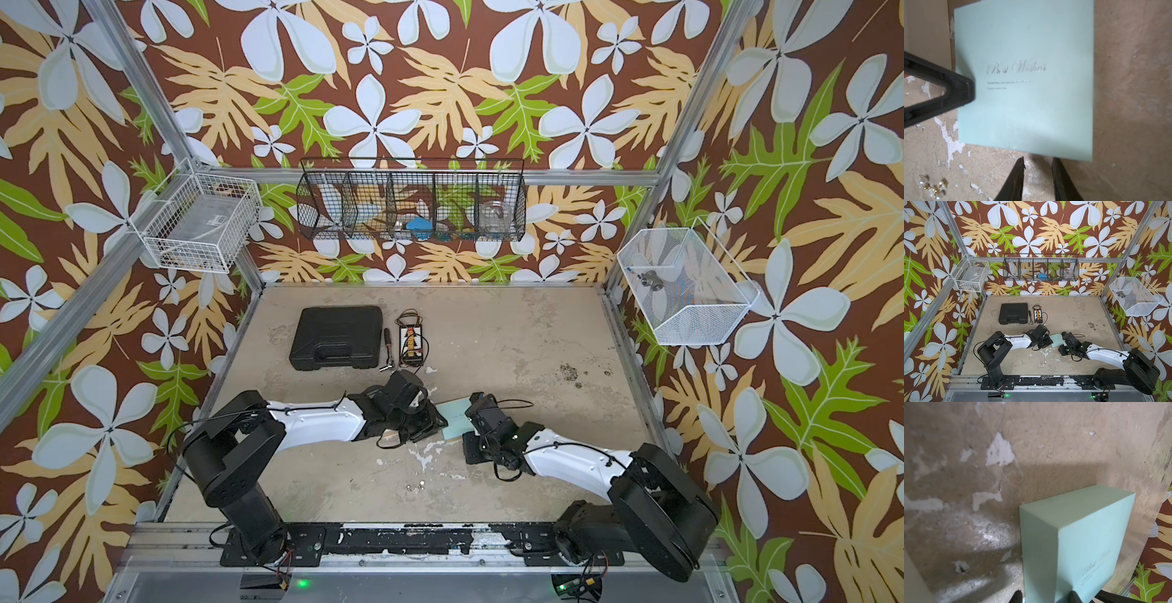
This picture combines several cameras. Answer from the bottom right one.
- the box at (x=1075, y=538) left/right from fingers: 1.6 centimeters right
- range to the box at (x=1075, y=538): 7.6 centimeters
